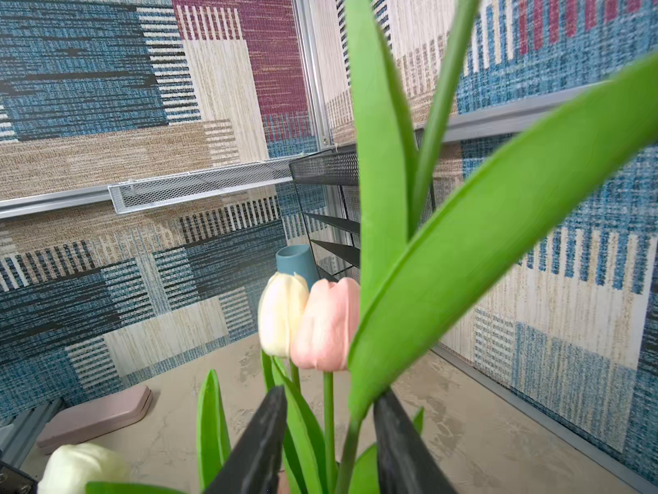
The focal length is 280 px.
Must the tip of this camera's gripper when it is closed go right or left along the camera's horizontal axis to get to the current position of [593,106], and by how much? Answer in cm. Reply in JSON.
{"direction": "right", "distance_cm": 4.5}

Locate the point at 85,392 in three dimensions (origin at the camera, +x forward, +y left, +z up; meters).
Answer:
(0.645, 0.561, -0.312)

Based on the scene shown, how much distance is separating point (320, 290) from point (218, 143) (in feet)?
2.12

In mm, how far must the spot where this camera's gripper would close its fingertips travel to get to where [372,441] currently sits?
375

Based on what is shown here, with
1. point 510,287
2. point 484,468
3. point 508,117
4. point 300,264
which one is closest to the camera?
point 508,117

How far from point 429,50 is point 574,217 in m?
0.29

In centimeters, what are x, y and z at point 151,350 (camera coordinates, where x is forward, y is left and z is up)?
(69.0, 43.8, -23.8)

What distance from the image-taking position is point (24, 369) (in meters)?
0.59

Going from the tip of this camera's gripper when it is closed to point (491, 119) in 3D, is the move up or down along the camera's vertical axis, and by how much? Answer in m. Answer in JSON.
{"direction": "up", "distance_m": 0.190}

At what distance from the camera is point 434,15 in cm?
39.1

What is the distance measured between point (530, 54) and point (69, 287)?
88.1 cm

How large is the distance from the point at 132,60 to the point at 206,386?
2.227 feet

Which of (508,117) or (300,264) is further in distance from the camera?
(300,264)

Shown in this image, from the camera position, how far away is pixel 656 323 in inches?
11.15

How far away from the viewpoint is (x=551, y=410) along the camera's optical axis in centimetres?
40.0

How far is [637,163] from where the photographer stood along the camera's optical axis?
0.864ft

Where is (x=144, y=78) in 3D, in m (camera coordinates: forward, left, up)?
(0.586, 0.391, 0.335)

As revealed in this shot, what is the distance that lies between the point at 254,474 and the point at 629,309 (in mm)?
418

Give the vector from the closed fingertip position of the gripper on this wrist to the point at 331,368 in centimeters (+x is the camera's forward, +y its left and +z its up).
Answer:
(2.8, -0.1, -0.1)

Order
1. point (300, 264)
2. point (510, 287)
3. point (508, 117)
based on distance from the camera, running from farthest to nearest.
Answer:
1. point (300, 264)
2. point (510, 287)
3. point (508, 117)

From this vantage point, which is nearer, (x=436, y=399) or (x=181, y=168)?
(x=436, y=399)

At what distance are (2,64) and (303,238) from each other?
662mm

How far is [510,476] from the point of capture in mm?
328

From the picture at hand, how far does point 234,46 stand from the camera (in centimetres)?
64.8

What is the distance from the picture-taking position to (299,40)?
2.319ft

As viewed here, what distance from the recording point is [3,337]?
56.6cm
